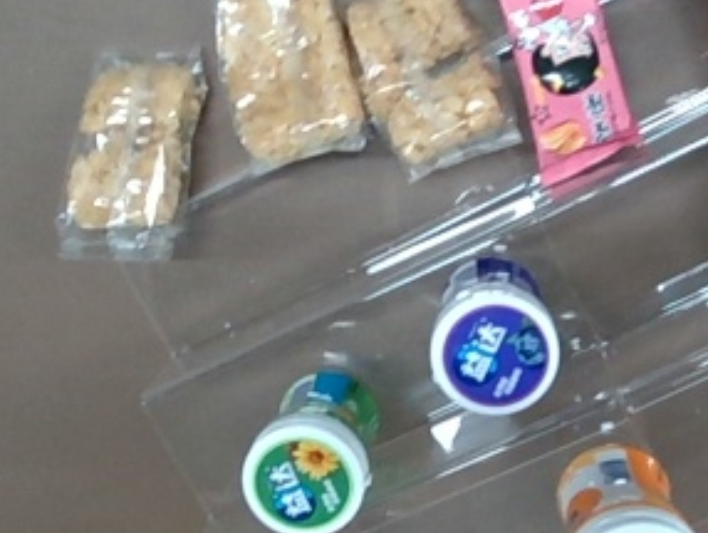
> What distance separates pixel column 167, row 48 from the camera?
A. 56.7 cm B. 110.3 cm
A
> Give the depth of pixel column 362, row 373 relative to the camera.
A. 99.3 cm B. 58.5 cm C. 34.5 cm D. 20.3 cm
B
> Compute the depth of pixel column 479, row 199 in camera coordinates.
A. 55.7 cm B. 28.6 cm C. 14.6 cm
A
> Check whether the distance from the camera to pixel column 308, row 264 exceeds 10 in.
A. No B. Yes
B
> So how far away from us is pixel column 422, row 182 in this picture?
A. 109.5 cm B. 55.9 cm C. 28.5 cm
B
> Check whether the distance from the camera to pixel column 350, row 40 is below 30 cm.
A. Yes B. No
B
